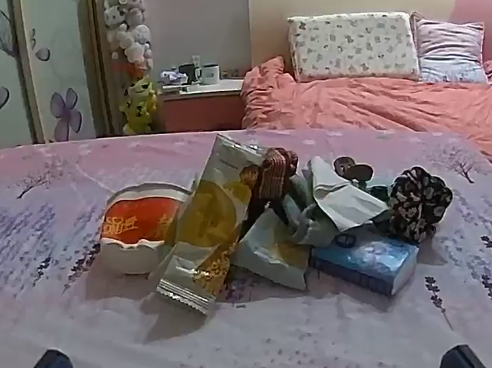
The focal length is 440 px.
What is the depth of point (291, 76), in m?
2.056
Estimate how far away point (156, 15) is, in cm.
219.3
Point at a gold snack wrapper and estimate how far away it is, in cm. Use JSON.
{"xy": [207, 232], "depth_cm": 34.1}
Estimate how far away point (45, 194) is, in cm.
50.8
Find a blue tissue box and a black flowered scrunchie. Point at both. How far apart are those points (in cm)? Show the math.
Blue tissue box: at (366, 260), depth: about 33.4 cm
Black flowered scrunchie: at (419, 200), depth: about 36.8 cm
Difference in the image plane: about 7.7 cm
Depth difference = 36.8 - 33.4 = 3.4 cm
Distance = sqrt(difference in the image plane^2 + depth difference^2) = sqrt(7.7^2 + 3.4^2) = 8.4 cm
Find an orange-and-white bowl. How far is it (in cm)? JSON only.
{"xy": [139, 228], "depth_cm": 37.4}
